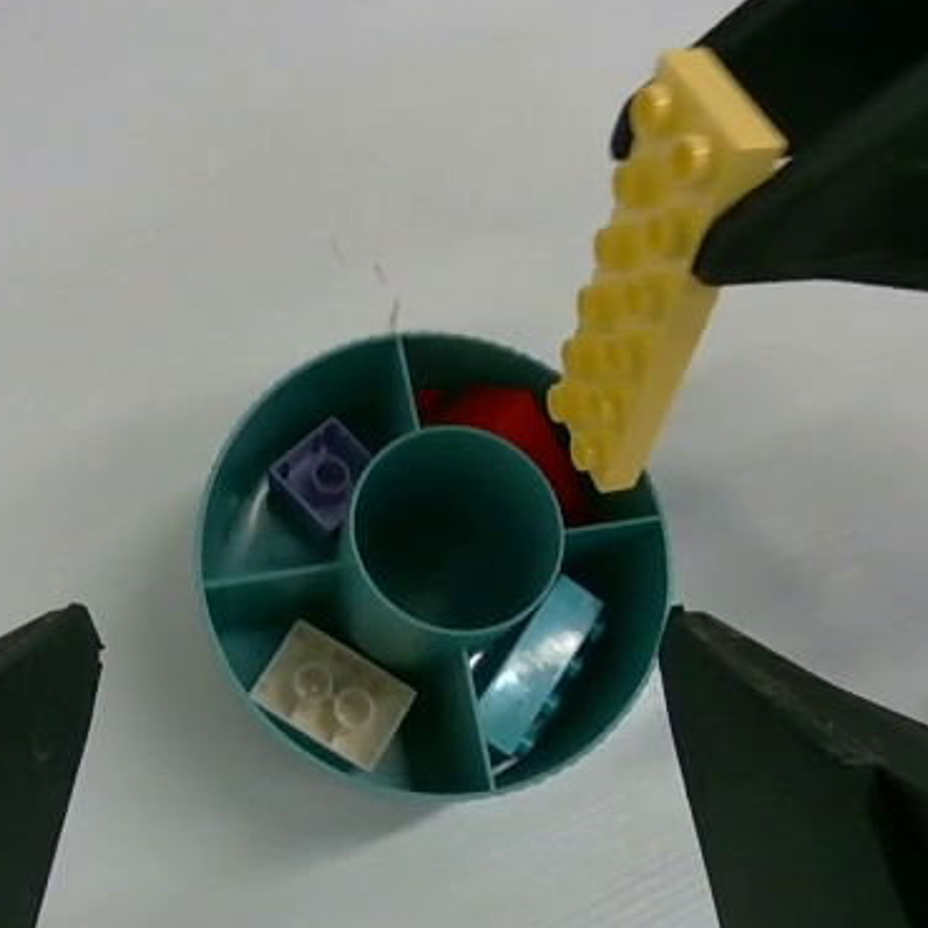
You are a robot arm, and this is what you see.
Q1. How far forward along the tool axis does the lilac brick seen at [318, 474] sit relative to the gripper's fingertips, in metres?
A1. About 0.158 metres.

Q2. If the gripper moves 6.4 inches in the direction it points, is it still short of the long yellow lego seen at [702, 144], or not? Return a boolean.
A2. False

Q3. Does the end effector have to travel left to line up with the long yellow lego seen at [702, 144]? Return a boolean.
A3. False

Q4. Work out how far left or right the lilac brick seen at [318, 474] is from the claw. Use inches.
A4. Left: 1.1 inches.

